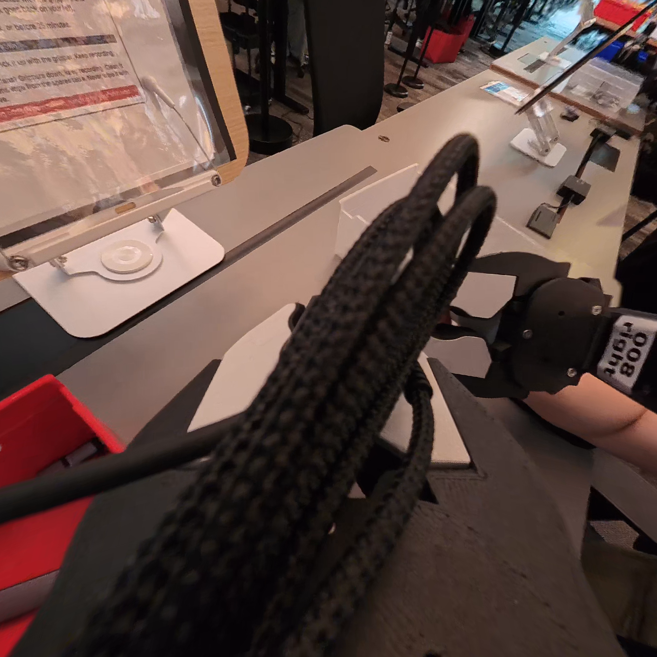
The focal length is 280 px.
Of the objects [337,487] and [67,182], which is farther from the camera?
[67,182]

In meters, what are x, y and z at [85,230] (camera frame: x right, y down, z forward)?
(-0.211, -0.085, 0.239)

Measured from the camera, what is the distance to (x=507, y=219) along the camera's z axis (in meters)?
0.69

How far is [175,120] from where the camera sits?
0.27 metres

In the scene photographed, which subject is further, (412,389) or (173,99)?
(173,99)

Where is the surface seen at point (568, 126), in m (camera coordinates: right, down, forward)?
(1.004, -0.847, 1.153)

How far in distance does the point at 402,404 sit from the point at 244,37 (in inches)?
99.32

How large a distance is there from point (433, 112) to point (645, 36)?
2.19 m

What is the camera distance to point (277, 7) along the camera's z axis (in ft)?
6.03

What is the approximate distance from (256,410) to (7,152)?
30.5 cm

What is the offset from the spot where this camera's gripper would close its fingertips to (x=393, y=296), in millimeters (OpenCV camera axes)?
(13, 3, -92)

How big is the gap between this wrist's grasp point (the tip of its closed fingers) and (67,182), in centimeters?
26.0

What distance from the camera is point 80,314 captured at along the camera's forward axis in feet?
1.12

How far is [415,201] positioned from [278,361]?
4.2cm

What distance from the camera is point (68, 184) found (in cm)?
23.1

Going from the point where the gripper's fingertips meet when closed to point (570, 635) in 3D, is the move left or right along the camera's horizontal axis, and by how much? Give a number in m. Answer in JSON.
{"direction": "right", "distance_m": 0.035}

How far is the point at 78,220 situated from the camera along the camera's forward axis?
243mm

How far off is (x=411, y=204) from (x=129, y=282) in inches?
17.11

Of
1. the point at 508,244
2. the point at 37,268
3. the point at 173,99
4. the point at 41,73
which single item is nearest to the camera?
the point at 41,73

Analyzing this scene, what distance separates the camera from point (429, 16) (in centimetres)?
313.5

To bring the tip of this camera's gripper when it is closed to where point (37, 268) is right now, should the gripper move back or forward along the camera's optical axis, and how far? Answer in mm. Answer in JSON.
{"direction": "forward", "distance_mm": 217}

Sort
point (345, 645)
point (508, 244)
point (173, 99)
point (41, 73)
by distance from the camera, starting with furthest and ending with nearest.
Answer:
point (508, 244), point (173, 99), point (41, 73), point (345, 645)

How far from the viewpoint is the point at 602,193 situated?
88.7 cm

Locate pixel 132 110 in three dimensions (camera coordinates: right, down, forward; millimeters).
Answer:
(-175, -195, 246)

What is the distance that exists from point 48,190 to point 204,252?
20.7 centimetres

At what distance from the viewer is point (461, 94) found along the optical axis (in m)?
1.11

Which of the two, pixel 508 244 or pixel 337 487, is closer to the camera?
pixel 337 487
